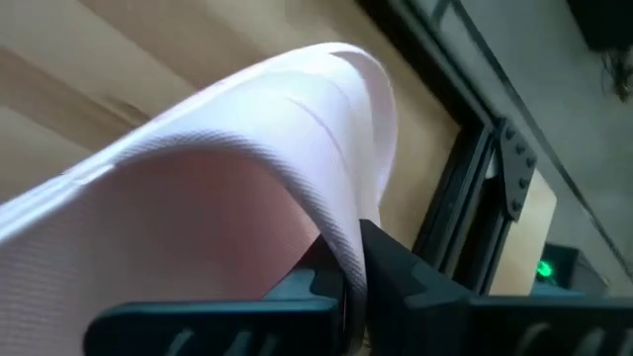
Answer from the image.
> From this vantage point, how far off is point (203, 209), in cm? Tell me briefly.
In camera coordinates, point (203, 209) has a depth of 12.0 centimeters.
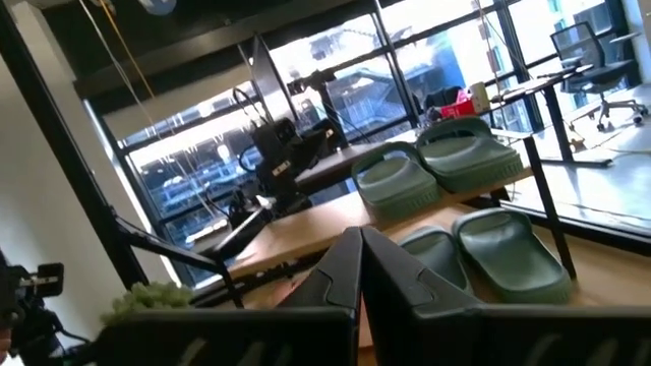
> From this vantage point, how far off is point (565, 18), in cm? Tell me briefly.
In camera coordinates, point (565, 18) has a depth of 390.7 centimeters.
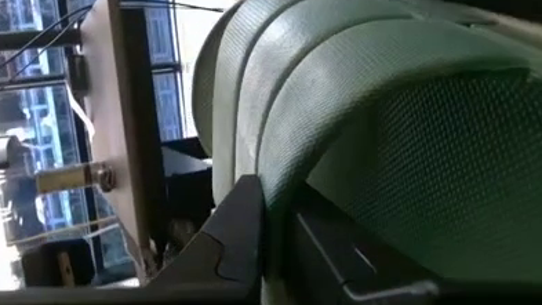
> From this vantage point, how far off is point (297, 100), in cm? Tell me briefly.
In camera coordinates, point (297, 100) has a depth of 9.8 centimeters.
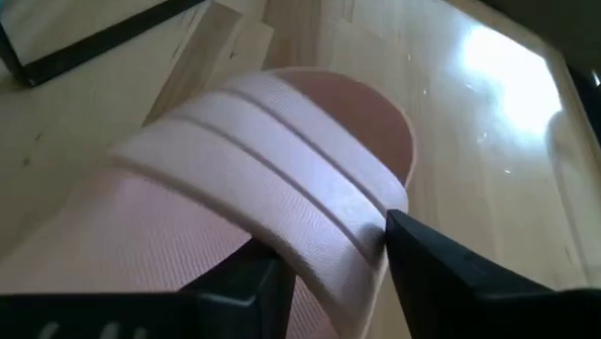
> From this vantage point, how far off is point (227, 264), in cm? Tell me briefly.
In camera coordinates, point (227, 264) has a depth of 6.9 centimeters.
